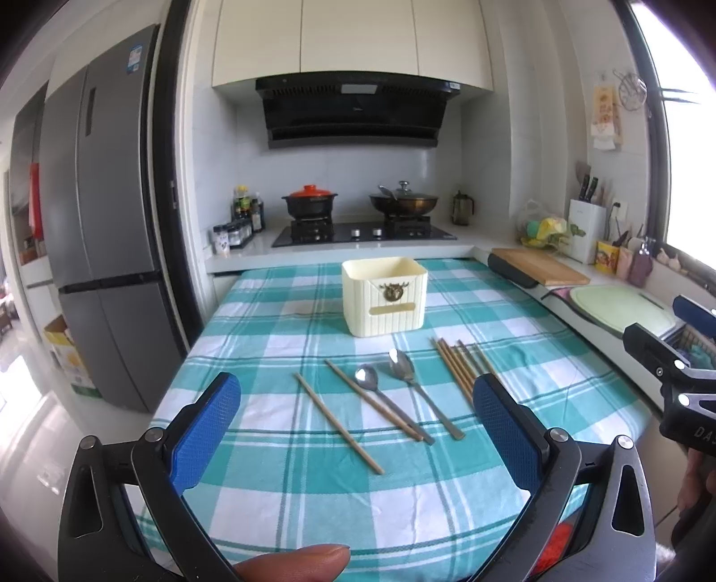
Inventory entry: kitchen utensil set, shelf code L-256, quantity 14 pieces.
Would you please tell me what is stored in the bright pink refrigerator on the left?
The refrigerator on the left is actually grey, and its doors are closed, so I'm afraid its contents can't be seen.
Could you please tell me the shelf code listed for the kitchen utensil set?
The shelf code listed for the kitchen utensil set is L-256.
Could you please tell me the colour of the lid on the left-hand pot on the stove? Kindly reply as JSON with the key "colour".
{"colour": "orange"}
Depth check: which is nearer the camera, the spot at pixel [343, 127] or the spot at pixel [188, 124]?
the spot at pixel [188, 124]
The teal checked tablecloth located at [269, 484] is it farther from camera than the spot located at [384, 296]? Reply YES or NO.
NO
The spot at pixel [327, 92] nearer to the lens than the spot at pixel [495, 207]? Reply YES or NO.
YES
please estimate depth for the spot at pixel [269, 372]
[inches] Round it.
around 18 inches
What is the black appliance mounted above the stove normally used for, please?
Extracting cooking smoke and fumes
